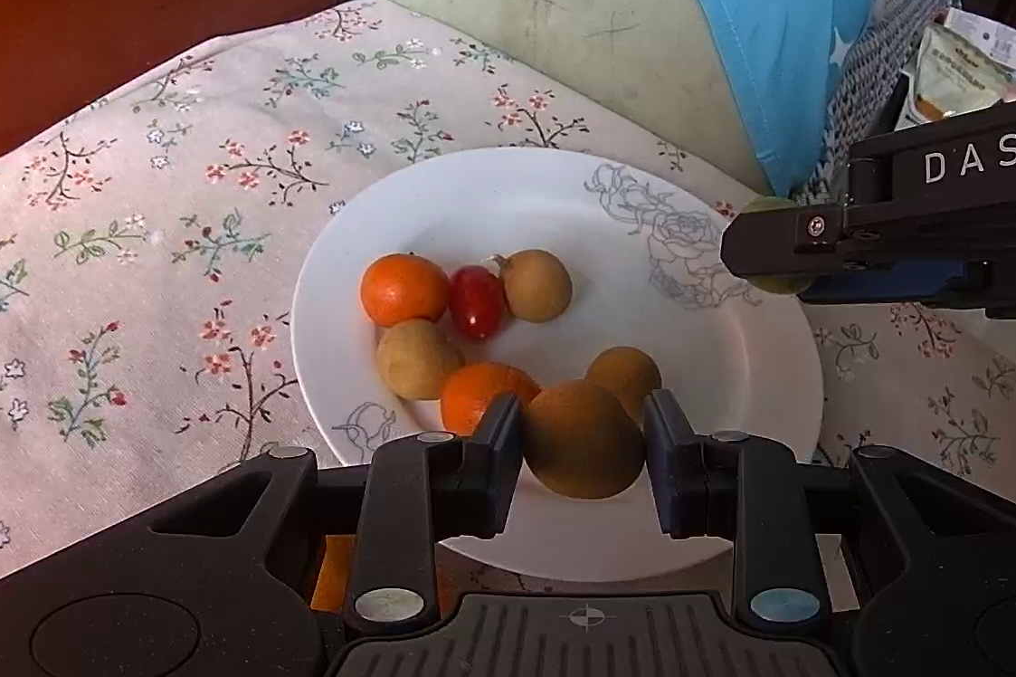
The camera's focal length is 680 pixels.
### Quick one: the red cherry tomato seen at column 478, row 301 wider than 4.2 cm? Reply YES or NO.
NO

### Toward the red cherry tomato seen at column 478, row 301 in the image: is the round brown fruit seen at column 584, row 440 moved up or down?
up

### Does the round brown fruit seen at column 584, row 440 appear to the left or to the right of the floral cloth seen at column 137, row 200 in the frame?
right

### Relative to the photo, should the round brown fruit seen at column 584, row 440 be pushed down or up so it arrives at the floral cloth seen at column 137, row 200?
up

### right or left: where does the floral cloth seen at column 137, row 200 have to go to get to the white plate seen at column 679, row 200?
right

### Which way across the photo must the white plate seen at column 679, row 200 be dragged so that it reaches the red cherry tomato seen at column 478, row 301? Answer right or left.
left

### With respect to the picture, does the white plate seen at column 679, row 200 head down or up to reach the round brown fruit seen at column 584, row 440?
down

